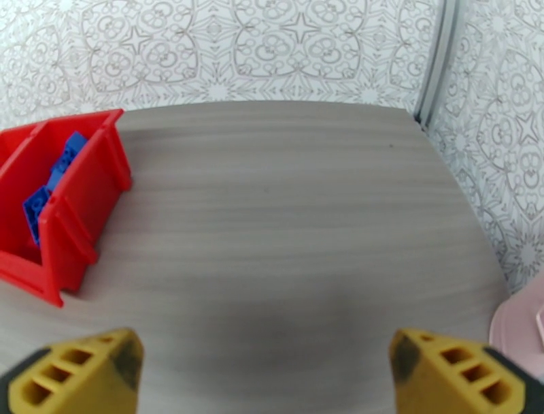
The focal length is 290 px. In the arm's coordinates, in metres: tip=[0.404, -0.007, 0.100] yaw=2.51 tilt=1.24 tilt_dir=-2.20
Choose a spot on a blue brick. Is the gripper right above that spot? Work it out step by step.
Blue brick: pixel (32, 205)
Going straight down, the gripper lands at: (274, 385)
Error right in the image ≈ -0.219 m
Error up in the image ≈ 0.105 m
Image right, in the arm's axes = (cos(yaw), sin(yaw)) = (cos(2.51), sin(2.51)) = (-0.807, 0.590)
Image up, in the arm's axes = (-sin(yaw), cos(yaw)) = (-0.590, -0.807)
Move = error right * image right + error up * image up = -0.219 * (-0.807, 0.590) + 0.105 * (-0.590, -0.807) = (0.115, -0.214) m
Goal = tip + move = (0.404, -0.007) + (0.115, -0.214) = (0.519, -0.221) m
Length of the move = sqrt(0.115^2 + (-0.214)^2) = 0.243 m
Lined up (within 0.02 m)? 0.243 >= 0.02, so no
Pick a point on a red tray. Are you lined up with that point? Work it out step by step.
Red tray: pixel (74, 216)
Going straight down, the gripper lands at: (274, 385)
Error right in the image ≈ -0.146 m
Error up in the image ≈ 0.088 m
Image right, in the arm's axes = (cos(yaw), sin(yaw)) = (cos(2.51), sin(2.51)) = (-0.807, 0.590)
Image up, in the arm's axes = (-sin(yaw), cos(yaw)) = (-0.590, -0.807)
Move = error right * image right + error up * image up = -0.146 * (-0.807, 0.590) + 0.088 * (-0.590, -0.807) = (0.066, -0.157) m
Goal = tip + move = (0.404, -0.007) + (0.066, -0.157) = (0.470, -0.164) m
Length of the move = sqrt(0.066^2 + (-0.157)^2) = 0.170 m
Lined up (within 0.02 m)? 0.170 >= 0.02, so no
